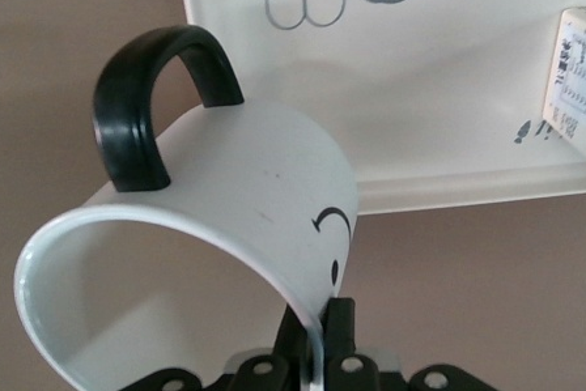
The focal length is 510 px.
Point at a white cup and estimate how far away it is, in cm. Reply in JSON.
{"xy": [123, 298], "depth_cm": 17.8}
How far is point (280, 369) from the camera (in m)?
0.116
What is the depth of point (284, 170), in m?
0.155
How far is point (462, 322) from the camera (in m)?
0.403
